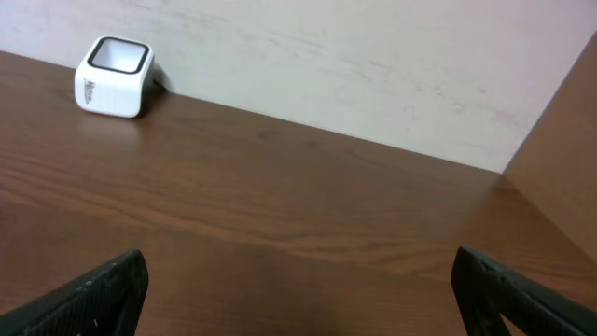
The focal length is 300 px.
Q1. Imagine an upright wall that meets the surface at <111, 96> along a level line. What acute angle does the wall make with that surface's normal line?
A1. ~88°

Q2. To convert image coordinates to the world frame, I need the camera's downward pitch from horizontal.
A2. ~31°

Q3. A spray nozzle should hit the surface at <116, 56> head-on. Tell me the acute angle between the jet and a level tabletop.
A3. ~63°

